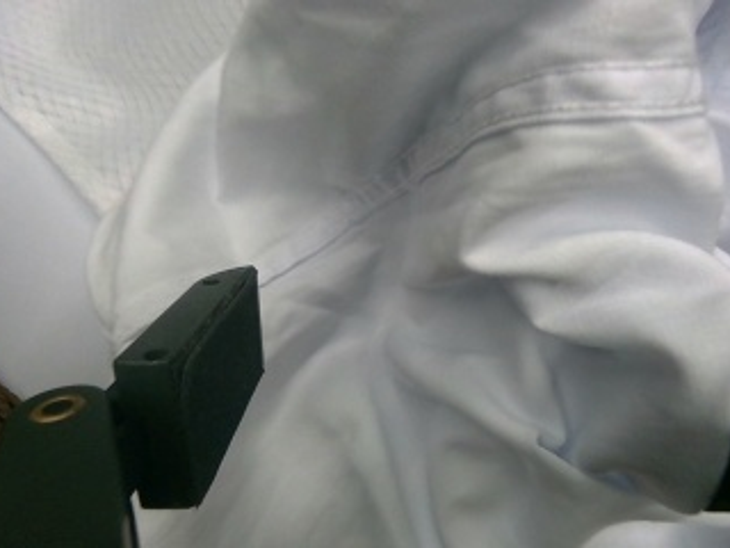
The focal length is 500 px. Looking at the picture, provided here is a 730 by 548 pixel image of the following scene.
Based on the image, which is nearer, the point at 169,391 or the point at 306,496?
the point at 169,391

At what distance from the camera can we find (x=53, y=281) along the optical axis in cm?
21.3

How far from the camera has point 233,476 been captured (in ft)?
0.594

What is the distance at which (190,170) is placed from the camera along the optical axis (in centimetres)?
18.8

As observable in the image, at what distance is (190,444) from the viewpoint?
70 millimetres

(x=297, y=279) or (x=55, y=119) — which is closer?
(x=297, y=279)

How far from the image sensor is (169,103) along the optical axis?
0.241 metres

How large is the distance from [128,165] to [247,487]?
0.497ft

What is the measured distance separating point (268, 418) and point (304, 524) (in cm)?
3.8

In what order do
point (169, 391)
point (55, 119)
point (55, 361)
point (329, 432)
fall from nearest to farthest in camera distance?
point (169, 391) < point (329, 432) < point (55, 361) < point (55, 119)

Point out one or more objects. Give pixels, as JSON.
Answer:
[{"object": "garment", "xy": [582, 309]}]

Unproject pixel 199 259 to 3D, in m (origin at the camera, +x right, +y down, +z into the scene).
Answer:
(-0.061, -0.005, 0.186)

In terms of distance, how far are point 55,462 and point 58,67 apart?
25.5 cm

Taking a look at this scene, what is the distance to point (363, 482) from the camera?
16.6 centimetres

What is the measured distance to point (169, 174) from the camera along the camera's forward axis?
189 millimetres

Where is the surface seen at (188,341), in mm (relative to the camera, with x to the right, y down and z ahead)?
(-26, 10, 74)

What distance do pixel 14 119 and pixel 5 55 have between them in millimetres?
38

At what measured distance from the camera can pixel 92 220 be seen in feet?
0.725
